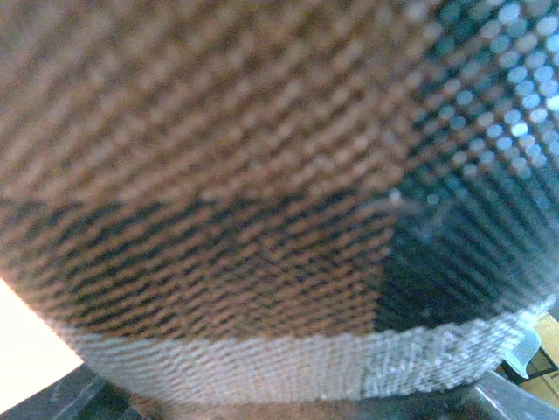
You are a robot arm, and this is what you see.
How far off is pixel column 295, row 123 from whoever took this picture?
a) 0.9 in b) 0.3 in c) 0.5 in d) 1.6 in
d
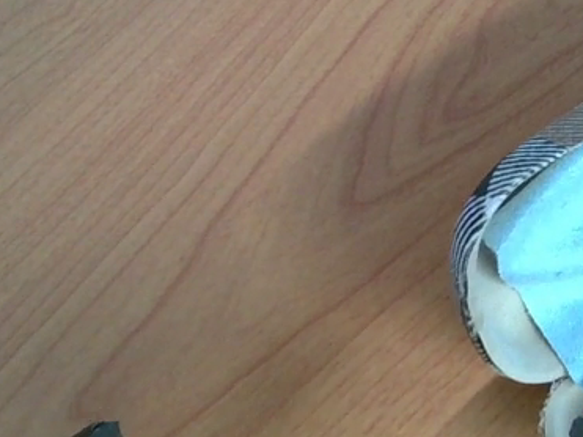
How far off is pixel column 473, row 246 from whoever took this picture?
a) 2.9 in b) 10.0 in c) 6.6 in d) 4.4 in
d
